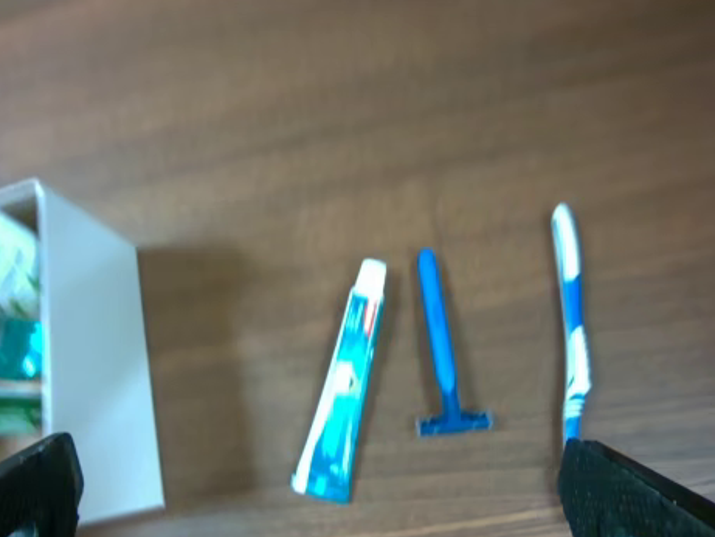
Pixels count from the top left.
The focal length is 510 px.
For pointing straight at the teal toothpaste tube at (321, 478), is the needed shift up or down in the camera frame?
Answer:
down
Estimate the straight-line distance from the gripper tips to the blue plastic razor at (455, 422). (Unit: cm) Just the number.
Answer:
21.0
Looking down the gripper's axis, how far ahead of the tips is the teal toothpaste tube at (321, 478)? (Unit: cm) Just the number.
Answer:
14.8
In which direction and by how much should the end effector translate sideways to align with the teal toothpaste tube at (321, 478)? (Unit: cm) Just the number. Use signs: + is left.
Answer:
0.7
